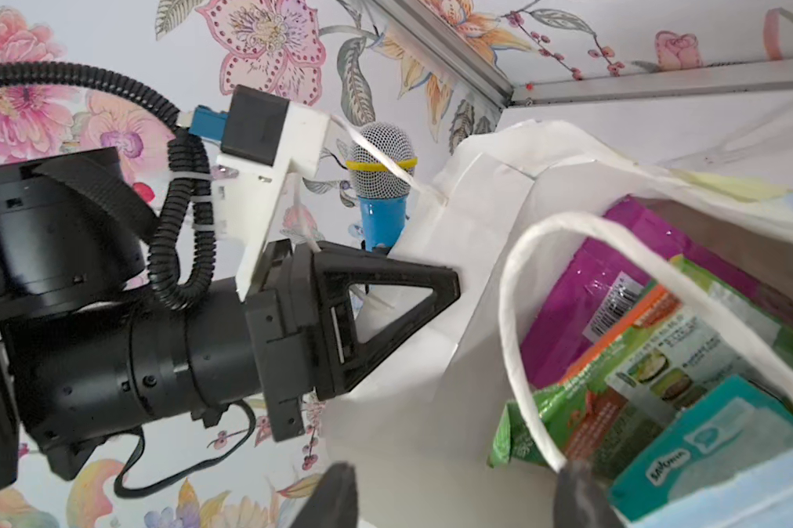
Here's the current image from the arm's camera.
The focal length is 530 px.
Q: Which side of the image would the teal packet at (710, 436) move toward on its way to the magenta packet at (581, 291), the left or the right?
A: Left.
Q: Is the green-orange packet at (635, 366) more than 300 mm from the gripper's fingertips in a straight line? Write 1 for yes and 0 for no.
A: 0
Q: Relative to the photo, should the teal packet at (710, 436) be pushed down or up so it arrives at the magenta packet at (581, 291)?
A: Up.
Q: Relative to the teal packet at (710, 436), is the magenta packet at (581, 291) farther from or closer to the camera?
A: Farther.
